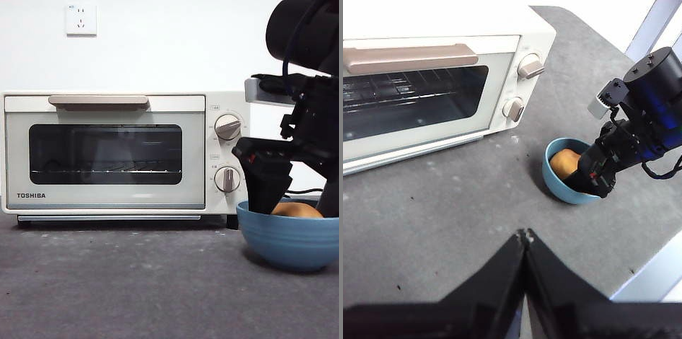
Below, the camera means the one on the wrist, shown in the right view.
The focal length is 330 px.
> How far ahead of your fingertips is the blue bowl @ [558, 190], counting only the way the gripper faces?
Roughly 13.9 inches
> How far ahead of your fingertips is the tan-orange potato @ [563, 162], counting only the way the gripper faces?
Roughly 14.9 inches
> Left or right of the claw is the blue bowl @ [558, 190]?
Right
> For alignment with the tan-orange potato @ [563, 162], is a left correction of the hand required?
No
